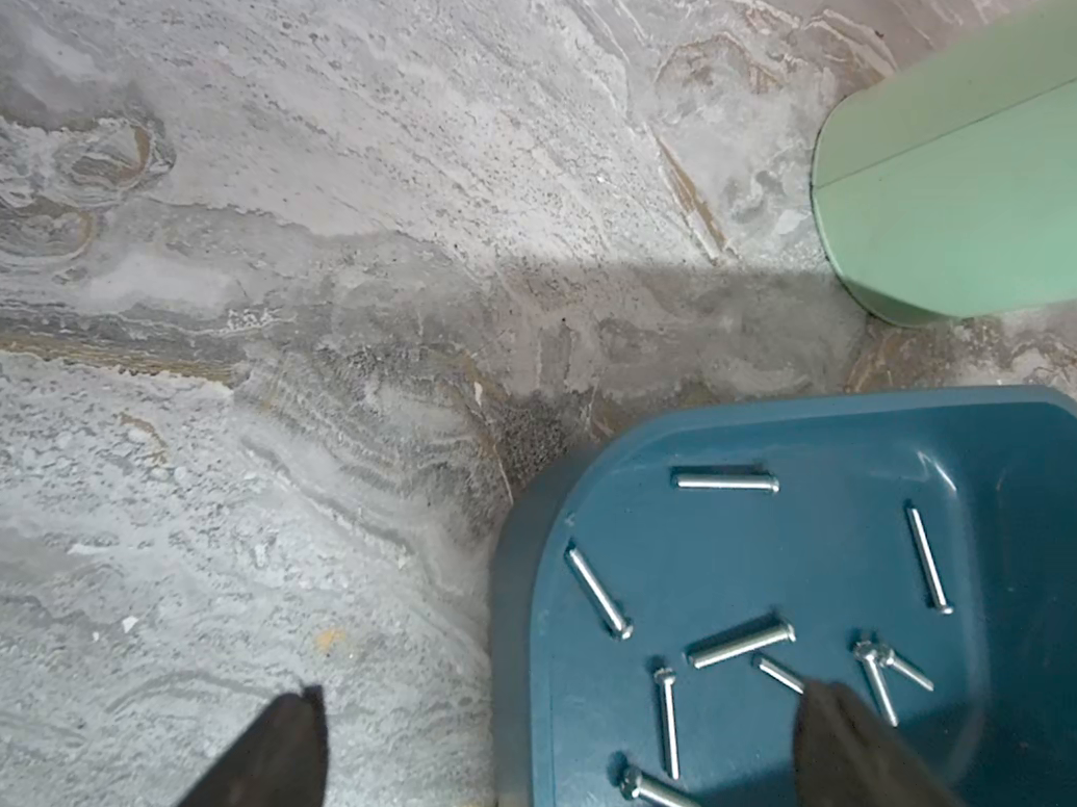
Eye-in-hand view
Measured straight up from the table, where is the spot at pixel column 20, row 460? It's 0.0 in up.
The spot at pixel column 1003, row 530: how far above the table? It's 0.9 in up.
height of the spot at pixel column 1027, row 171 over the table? Its height is 3.5 in.
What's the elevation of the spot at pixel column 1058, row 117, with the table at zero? It's 4.0 in up.
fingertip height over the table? I'd estimate 5.0 in.
